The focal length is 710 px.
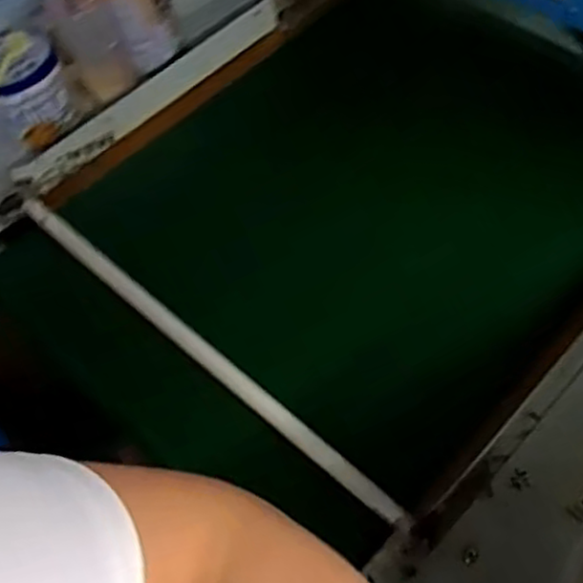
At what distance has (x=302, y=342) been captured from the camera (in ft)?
3.81

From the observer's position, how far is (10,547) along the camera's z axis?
0.719ft

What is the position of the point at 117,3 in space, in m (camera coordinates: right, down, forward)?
(-0.216, -0.362, 0.908)

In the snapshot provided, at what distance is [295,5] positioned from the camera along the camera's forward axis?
1039 mm

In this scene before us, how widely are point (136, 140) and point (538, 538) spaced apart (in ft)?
2.27

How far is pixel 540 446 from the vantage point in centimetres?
64.4

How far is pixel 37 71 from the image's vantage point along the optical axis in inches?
33.53

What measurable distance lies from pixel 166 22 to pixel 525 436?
0.69 m

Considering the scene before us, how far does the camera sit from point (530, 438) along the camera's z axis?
64.5 centimetres

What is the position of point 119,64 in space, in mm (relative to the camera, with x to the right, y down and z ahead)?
(-226, -303, 965)

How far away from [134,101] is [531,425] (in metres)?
0.64

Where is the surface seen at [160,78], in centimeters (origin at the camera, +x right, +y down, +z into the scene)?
(-17.1, -28.2, 95.3)

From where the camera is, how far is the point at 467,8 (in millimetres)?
991

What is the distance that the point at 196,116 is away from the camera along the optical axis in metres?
0.99

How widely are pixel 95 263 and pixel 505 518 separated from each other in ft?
1.71

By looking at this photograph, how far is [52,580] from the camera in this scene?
0.733ft
